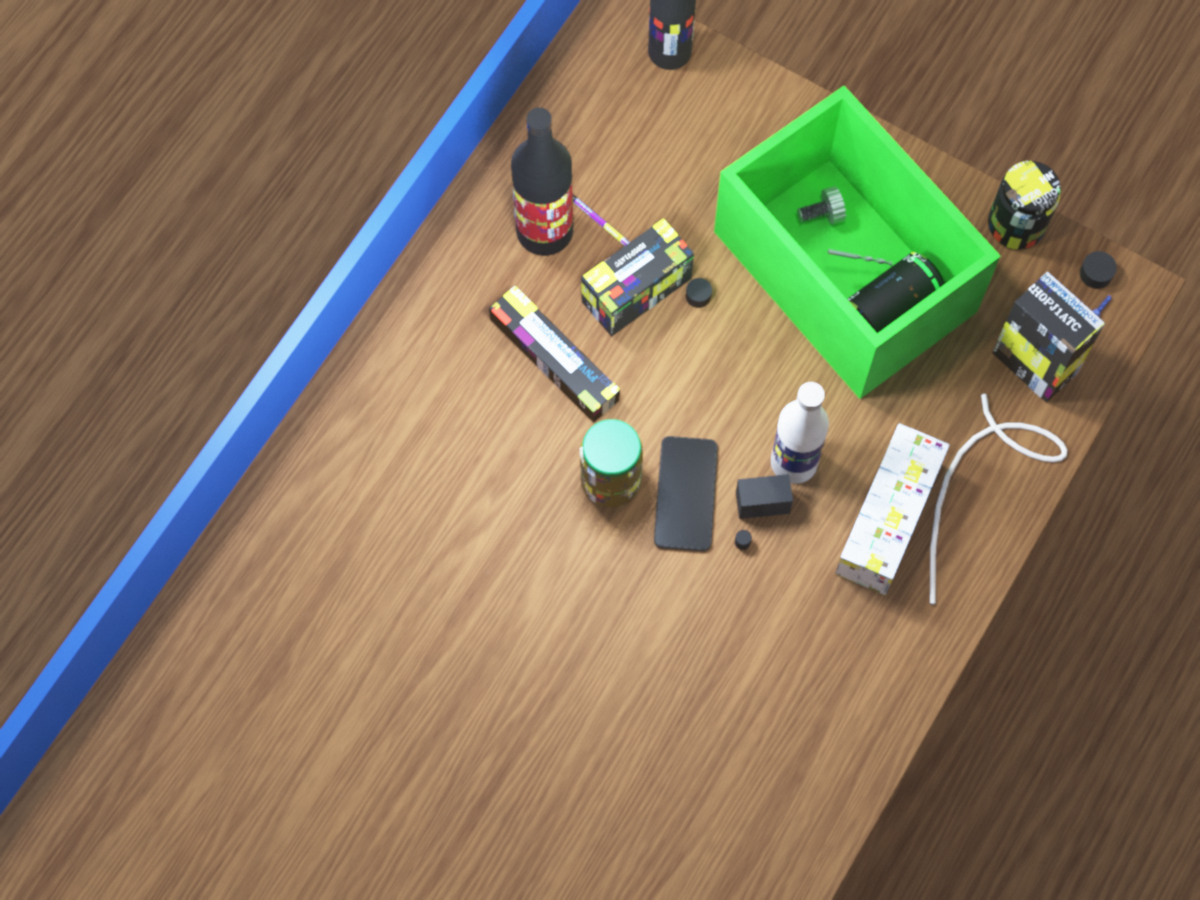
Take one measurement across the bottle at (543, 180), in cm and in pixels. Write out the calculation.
Real span ≈ 7.3 cm
Endpoints: (512, 182), (571, 180)
Span in pixels = sqrt((571 - 512)^2 + (182 - 180)^2) = 59 px
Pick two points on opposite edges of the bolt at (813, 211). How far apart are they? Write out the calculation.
Real span ≈ 6.1 cm
Endpoints: (798, 217), (842, 202)
Span in pixels = sqrt((842 - 798)^2 + (217 - 202)^2) = 46 px
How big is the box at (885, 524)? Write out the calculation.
Real span ≈ 20.2 cm
Endpoints: (860, 583), (924, 434)
Span in pixels = sqrt((924 - 860)^2 + (583 - 434)^2) = 162 px
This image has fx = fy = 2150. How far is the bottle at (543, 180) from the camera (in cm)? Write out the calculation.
Distance = focal length * real span / span in pixels = 2150 * 7.3 / 59 = 266.0 cm
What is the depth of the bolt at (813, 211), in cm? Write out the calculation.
Distance = focal length * real span / span in pixels = 2150 * 6.1 / 46 = 285.1 cm
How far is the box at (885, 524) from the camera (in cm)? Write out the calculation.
Distance = focal length * real span / span in pixels = 2150 * 20.2 / 162 = 268.1 cm
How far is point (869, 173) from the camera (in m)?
2.793
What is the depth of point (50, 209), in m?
3.612
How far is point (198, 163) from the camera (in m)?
3.642
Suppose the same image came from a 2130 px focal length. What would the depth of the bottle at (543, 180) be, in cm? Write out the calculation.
Distance = focal length * real span / span in pixels = 2130 * 7.3 / 59 = 263.5 cm
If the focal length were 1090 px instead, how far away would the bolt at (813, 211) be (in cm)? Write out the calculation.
Distance = focal length * real span / span in pixels = 1090 * 6.1 / 46 = 144.5 cm
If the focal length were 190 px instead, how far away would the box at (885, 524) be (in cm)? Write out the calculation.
Distance = focal length * real span / span in pixels = 190 * 20.2 / 162 = 23.7 cm
